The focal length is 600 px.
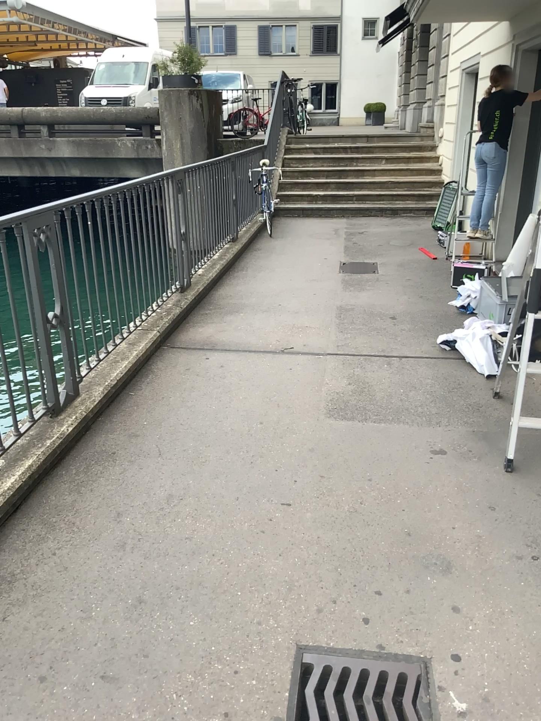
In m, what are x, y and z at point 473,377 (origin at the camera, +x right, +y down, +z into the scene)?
(1.27, 0.16, 3.75)

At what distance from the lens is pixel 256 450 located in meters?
2.95

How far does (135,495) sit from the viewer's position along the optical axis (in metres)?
2.61

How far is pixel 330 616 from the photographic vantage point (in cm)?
200

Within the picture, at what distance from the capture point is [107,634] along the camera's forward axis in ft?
6.27

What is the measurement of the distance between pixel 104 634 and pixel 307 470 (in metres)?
1.18

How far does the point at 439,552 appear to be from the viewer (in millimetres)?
2264

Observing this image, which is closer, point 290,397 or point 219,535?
point 219,535

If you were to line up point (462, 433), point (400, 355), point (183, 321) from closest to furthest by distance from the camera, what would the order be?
1. point (462, 433)
2. point (400, 355)
3. point (183, 321)

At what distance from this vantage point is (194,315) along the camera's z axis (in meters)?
4.88

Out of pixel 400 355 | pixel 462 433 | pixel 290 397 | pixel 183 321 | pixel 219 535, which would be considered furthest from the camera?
pixel 183 321

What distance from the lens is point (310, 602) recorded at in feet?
6.72

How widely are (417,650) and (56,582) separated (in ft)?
4.08

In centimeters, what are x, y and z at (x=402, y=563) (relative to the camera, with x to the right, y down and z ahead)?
(49, 78, 221)

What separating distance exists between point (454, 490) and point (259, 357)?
70.5 inches

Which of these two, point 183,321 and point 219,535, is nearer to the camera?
point 219,535

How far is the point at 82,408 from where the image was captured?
3.11m

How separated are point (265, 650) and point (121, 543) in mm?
739

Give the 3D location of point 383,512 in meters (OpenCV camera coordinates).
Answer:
(0.47, 0.66, 2.49)

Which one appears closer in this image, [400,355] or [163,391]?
[163,391]

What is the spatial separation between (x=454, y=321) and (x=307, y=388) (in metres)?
1.74

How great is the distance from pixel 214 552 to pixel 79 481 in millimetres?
796

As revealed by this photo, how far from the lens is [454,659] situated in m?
1.83
